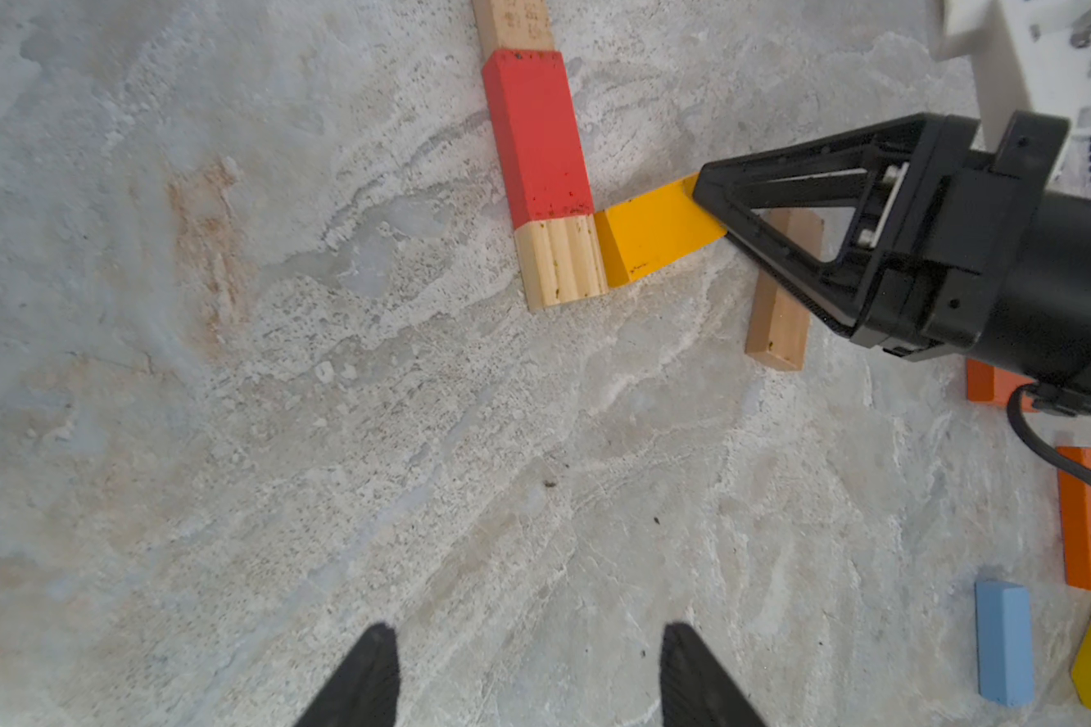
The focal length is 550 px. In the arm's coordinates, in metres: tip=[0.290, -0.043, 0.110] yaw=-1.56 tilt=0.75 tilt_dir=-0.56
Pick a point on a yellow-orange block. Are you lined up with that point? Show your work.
Yellow-orange block: at (650, 232)
Where the gripper would land if lowered vertically: (399, 537)
Offset right in the picture ≈ 0.095 m
Offset up in the picture ≈ 0.107 m
Picture right, in the arm's axes = (cos(yaw), sin(yaw)) = (cos(-1.56), sin(-1.56)) = (0.011, -1.000)
Picture up, in the arm's axes = (-sin(yaw), cos(yaw)) = (1.000, 0.011)
Move = offset right × picture right + offset up × picture up = 0.095 × (0.011, -1.000) + 0.107 × (1.000, 0.011) = (0.108, -0.094) m
Goal = tip + move = (0.290, -0.043) + (0.108, -0.094) = (0.398, -0.137) m
Distance to move = √(0.108² + (-0.094)²) = 0.143 m
Lined up (within 0.02 m)? 0.143 ≥ 0.02, so no
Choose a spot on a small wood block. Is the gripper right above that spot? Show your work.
Small wood block: at (784, 318)
Where the gripper would land if lowered vertically: (399, 537)
Offset right in the picture ≈ 0.176 m
Offset up in the picture ≈ 0.080 m
Picture right, in the arm's axes = (cos(yaw), sin(yaw)) = (cos(-1.56), sin(-1.56)) = (0.011, -1.000)
Picture up, in the arm's axes = (-sin(yaw), cos(yaw)) = (1.000, 0.011)
Move = offset right × picture right + offset up × picture up = 0.176 × (0.011, -1.000) + 0.080 × (1.000, 0.011) = (0.082, -0.175) m
Goal = tip + move = (0.290, -0.043) + (0.082, -0.175) = (0.372, -0.218) m
Distance to move = √(0.082² + (-0.175)²) = 0.193 m
Lined up (within 0.02 m)? 0.193 ≥ 0.02, so no
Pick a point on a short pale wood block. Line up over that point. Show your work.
Short pale wood block: at (561, 257)
Where the gripper would land if lowered vertically: (399, 537)
Offset right in the picture ≈ 0.054 m
Offset up in the picture ≈ 0.092 m
Picture right, in the arm's axes = (cos(yaw), sin(yaw)) = (cos(-1.56), sin(-1.56)) = (0.011, -1.000)
Picture up, in the arm's axes = (-sin(yaw), cos(yaw)) = (1.000, 0.011)
Move = offset right × picture right + offset up × picture up = 0.054 × (0.011, -1.000) + 0.092 × (1.000, 0.011) = (0.093, -0.053) m
Goal = tip + move = (0.290, -0.043) + (0.093, -0.053) = (0.383, -0.096) m
Distance to move = √(0.093² + (-0.053)²) = 0.107 m
Already lined up (within 0.02 m)? 0.107 ≥ 0.02, so no
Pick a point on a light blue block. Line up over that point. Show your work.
Light blue block: at (1003, 642)
Where the gripper would land if lowered vertically: (399, 537)
Offset right in the picture ≈ 0.351 m
Offset up in the picture ≈ -0.084 m
Picture right, in the arm's axes = (cos(yaw), sin(yaw)) = (cos(-1.56), sin(-1.56)) = (0.011, -1.000)
Picture up, in the arm's axes = (-sin(yaw), cos(yaw)) = (1.000, 0.011)
Move = offset right × picture right + offset up × picture up = 0.351 × (0.011, -1.000) + (-0.084) × (1.000, 0.011) = (-0.080, -0.352) m
Goal = tip + move = (0.290, -0.043) + (-0.080, -0.352) = (0.210, -0.395) m
Distance to move = √((-0.080)² + (-0.352)²) = 0.361 m
Already lined up (within 0.02 m)? 0.361 ≥ 0.02, so no
